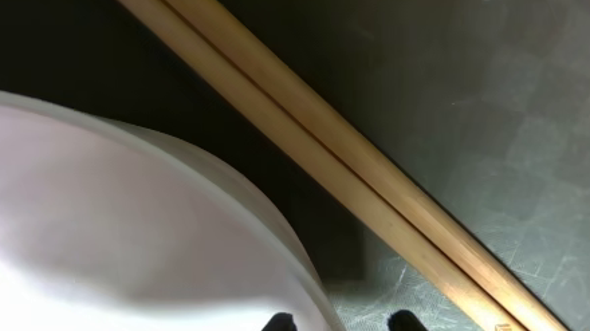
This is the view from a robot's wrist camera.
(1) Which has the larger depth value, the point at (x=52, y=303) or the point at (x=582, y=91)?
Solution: the point at (x=52, y=303)
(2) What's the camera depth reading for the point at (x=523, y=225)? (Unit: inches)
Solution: around 4 in
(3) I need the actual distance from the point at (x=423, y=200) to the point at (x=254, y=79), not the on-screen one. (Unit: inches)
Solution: around 2 in
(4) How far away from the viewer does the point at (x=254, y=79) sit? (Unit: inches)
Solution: around 4 in
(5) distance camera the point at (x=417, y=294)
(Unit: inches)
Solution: around 4 in
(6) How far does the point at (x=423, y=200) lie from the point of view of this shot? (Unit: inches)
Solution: around 4 in
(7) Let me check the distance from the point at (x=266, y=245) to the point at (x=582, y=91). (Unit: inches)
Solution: around 3 in
